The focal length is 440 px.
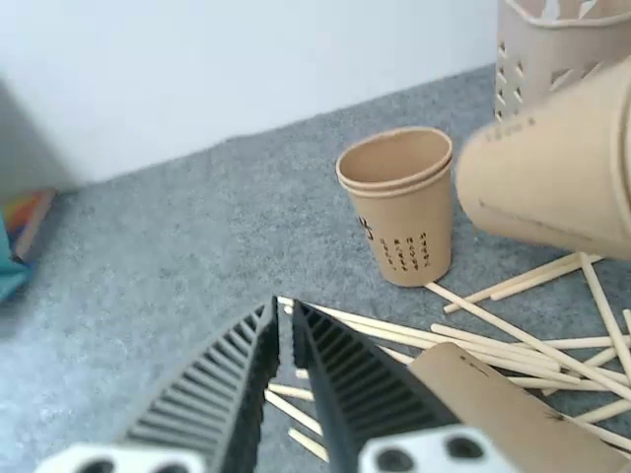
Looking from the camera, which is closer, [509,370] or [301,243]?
[509,370]

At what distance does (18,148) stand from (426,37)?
1.575 feet

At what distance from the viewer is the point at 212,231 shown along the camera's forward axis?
0.434 m

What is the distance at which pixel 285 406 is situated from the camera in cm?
28.9

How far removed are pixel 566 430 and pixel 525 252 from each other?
16.6 centimetres

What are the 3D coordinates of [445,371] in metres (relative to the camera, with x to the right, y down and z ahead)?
(0.063, 0.064, 0.213)

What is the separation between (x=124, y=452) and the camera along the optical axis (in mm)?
74

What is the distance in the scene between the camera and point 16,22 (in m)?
0.428

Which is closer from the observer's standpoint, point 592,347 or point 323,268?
point 592,347

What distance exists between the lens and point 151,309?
1.258 ft

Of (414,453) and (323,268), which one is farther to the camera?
(323,268)

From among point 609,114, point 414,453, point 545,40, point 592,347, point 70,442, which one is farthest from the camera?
point 70,442

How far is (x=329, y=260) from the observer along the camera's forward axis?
1.209ft

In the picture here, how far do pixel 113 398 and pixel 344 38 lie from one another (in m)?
0.404

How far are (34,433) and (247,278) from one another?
0.636ft

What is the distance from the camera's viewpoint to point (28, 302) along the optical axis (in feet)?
1.425

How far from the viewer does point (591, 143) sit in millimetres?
131

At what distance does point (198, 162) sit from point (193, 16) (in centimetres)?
15.6

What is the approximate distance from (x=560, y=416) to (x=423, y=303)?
5.25 inches

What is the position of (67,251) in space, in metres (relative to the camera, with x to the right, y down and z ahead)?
(-0.261, 0.015, 0.474)

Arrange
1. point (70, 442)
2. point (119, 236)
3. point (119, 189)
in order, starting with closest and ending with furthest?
point (70, 442), point (119, 236), point (119, 189)

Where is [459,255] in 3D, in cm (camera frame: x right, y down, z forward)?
(11.1, 1.4, 33.7)

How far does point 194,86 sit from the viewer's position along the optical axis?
49.2 centimetres
